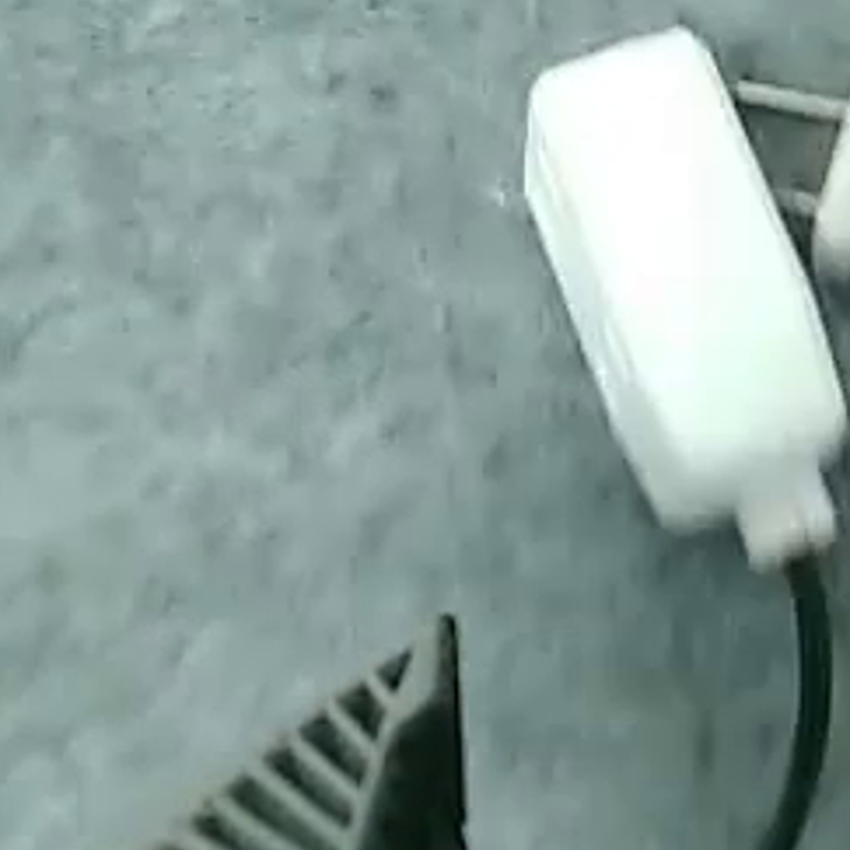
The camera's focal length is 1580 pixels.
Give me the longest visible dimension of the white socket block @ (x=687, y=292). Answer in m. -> 0.050 m.
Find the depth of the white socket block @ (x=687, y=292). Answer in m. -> 0.147 m.
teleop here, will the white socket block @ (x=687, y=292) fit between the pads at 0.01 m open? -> No.
